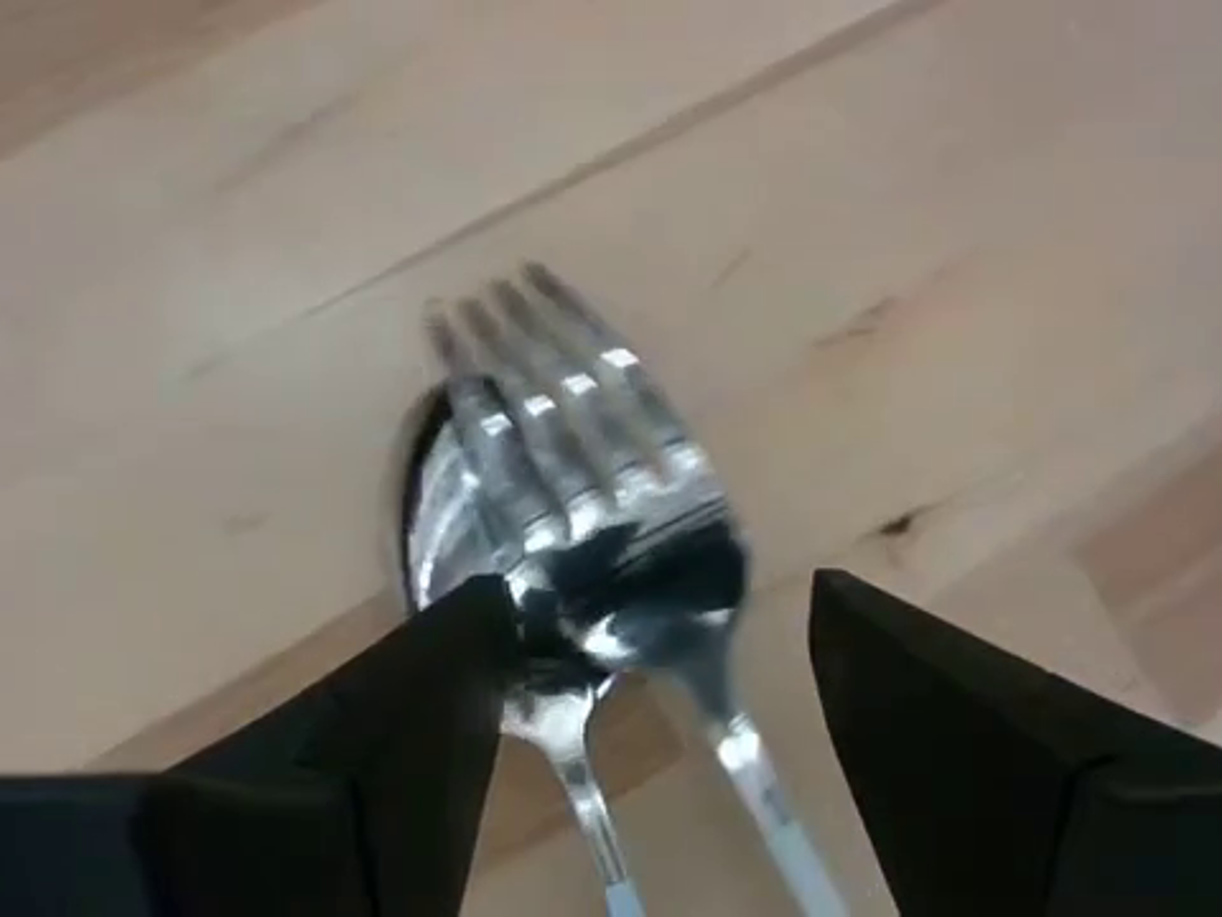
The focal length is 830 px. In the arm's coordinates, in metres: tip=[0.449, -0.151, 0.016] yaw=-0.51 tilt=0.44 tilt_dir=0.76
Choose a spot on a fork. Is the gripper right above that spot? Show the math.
Fork: pixel (579, 434)
Spot straight below the gripper: (636, 605)
Offset right in the picture: about -0.008 m
Offset up in the picture: about 0.024 m
Picture right, in the arm's axes = (cos(yaw), sin(yaw)) = (cos(-0.51), sin(-0.51)) = (0.873, -0.488)
Picture up, in the arm's axes = (-sin(yaw), cos(yaw)) = (0.488, 0.873)
Move = offset right * picture right + offset up * picture up = -0.008 * (0.873, -0.488) + 0.024 * (0.488, 0.873) = (0.005, 0.025) m
New position = tip + move = (0.449, -0.151) + (0.005, 0.025) = (0.454, -0.126) m
Distance to move = sqrt(0.005^2 + 0.025^2) = 0.025 m
Lined up (within 0.02 m)? 0.025 >= 0.02, so no
